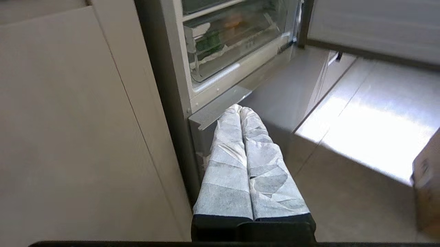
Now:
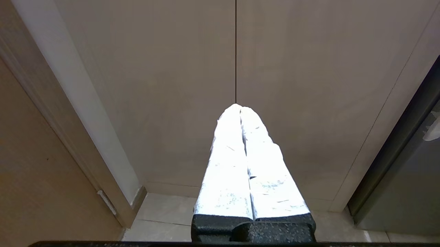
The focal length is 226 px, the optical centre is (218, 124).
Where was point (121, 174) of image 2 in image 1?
hidden
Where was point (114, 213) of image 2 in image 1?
out of view
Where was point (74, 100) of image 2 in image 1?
out of view
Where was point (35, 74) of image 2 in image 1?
out of view
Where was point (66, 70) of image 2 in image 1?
out of view
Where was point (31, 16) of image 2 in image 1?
out of view
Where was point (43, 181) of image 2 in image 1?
out of view
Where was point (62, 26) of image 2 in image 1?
out of view
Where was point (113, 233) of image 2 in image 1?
out of view
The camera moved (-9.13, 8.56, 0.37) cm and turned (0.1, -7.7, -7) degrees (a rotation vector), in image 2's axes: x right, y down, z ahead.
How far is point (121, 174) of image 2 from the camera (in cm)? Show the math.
Match in image 1: hidden, so can't triangulate
Depth ≈ 102.0 cm
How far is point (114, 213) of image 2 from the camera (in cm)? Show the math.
Match in image 1: out of view, so can't triangulate
Depth ≈ 97.8 cm
